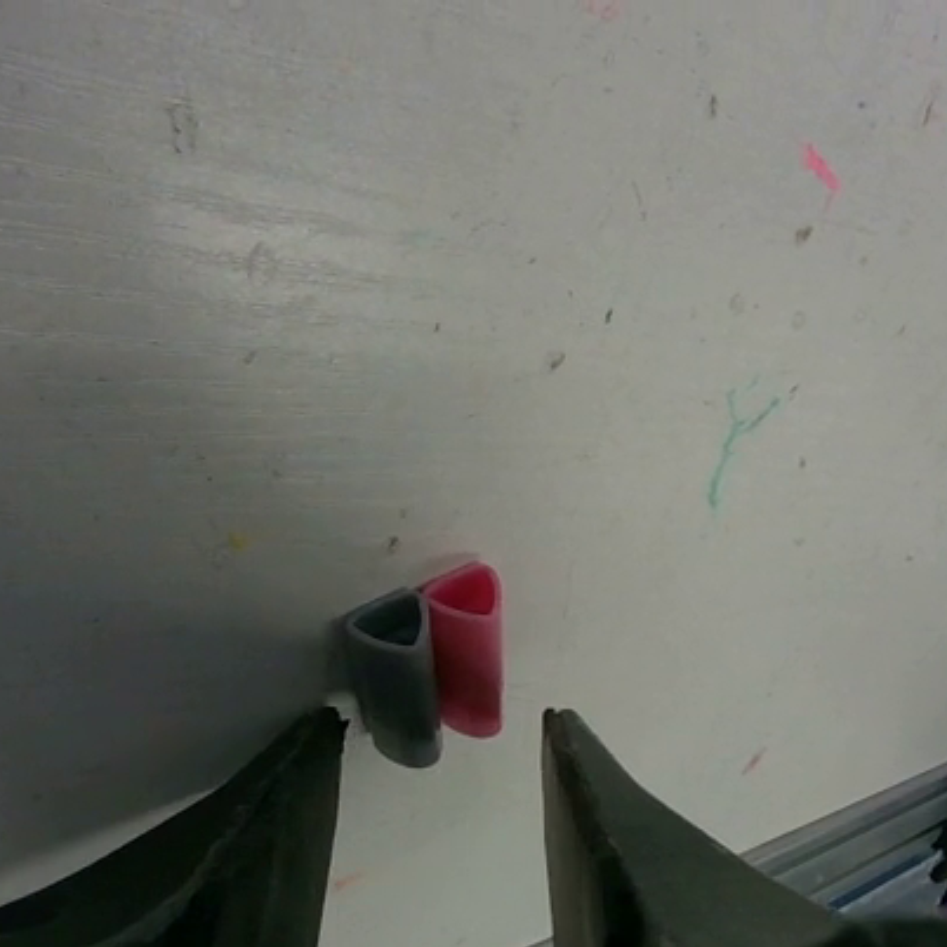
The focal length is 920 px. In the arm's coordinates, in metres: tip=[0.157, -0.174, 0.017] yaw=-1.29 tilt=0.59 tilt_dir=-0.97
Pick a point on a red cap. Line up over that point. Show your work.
Red cap: pixel (467, 649)
Where the gripper would land: (442, 712)
Error right in the image ≈ 0.005 m
Error up in the image ≈ 0.012 m
Image right, in the arm's axes = (cos(yaw), sin(yaw)) = (cos(-1.29), sin(-1.29)) = (0.277, -0.961)
Image up, in the arm's axes = (-sin(yaw), cos(yaw)) = (0.961, 0.277)
Move = error right × image right + error up × image up = 0.005 × (0.277, -0.961) + 0.012 × (0.961, 0.277) = (0.013, -0.001) m
New position = tip + move = (0.157, -0.174) + (0.013, -0.001) = (0.170, -0.175) m
Distance to move = √(0.013² + (-0.001)²) = 0.013 m
Lined up to begin with (within 0.02 m)? 0.013 < 0.02, so yes
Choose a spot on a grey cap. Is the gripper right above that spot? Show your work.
Grey cap: pixel (394, 674)
Where the gripper would land: (442, 712)
Error right in the image ≈ -0.007 m
Error up in the image ≈ 0.011 m
Image right, in the arm's axes = (cos(yaw), sin(yaw)) = (cos(-1.29), sin(-1.29)) = (0.277, -0.961)
Image up, in the arm's axes = (-sin(yaw), cos(yaw)) = (0.961, 0.277)
Move = error right × image right + error up × image up = -0.007 × (0.277, -0.961) + 0.011 × (0.961, 0.277) = (0.009, 0.010) m
New position = tip + move = (0.157, -0.174) + (0.009, 0.010) = (0.166, -0.164) m
Distance to move = √(0.009² + 0.010²) = 0.013 m
Lined up (within 0.02 m)? 0.013 < 0.02, so yes
